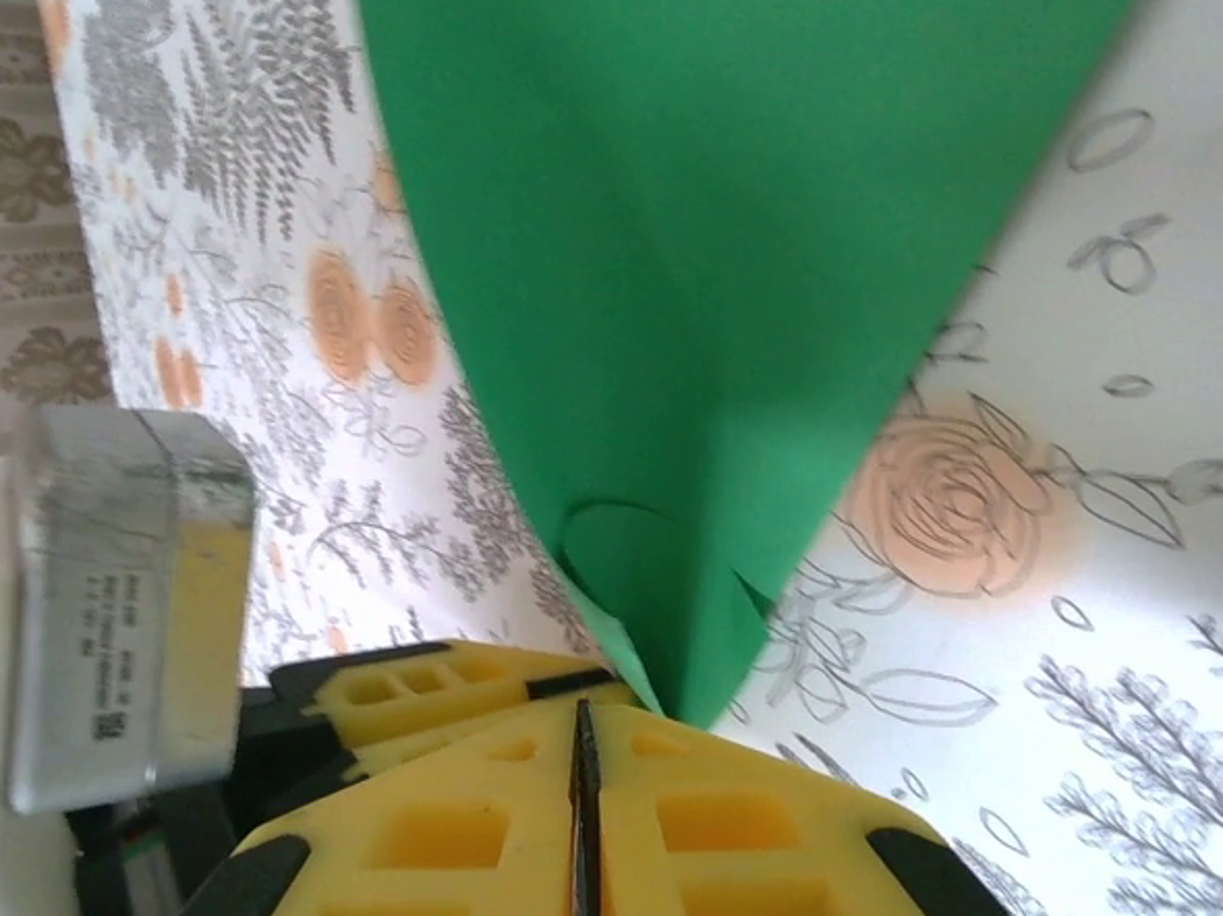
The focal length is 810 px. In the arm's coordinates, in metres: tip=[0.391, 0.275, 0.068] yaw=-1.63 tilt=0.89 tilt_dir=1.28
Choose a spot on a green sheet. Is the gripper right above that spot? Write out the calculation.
Green sheet: at (714, 168)
Spot straight below the gripper: (848, 597)
Gap right in the image: about -0.025 m
Gap up in the image: about 0.066 m
Image right, in the arm's axes = (cos(yaw), sin(yaw)) = (cos(-1.63), sin(-1.63)) = (-0.059, -0.998)
Image up, in the arm's axes = (-sin(yaw), cos(yaw)) = (0.998, -0.059)
Move = gap right * image right + gap up * image up = -0.025 * (-0.059, -0.998) + 0.066 * (0.998, -0.059) = (0.067, 0.021) m
Target = tip + move = (0.391, 0.275) + (0.067, 0.021) = (0.458, 0.296) m
Distance to move = sqrt(0.067^2 + 0.021^2) = 0.070 m
Lined up (within 0.02 m)? 0.070 >= 0.02, so no
